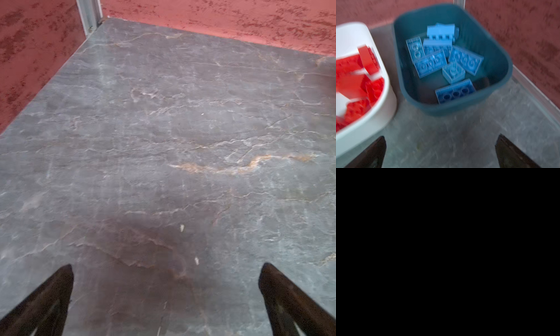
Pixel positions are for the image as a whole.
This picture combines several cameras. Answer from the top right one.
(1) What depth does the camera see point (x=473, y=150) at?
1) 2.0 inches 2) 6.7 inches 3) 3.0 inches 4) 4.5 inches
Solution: 2)
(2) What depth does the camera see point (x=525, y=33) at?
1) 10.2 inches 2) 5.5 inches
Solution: 1)
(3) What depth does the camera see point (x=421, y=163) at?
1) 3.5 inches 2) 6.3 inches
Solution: 2)
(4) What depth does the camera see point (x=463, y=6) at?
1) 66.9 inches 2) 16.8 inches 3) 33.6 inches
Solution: 2)
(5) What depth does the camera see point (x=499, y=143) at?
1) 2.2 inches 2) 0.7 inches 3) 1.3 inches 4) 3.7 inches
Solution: 4)
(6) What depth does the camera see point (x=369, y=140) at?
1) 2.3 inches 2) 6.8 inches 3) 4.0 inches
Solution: 2)
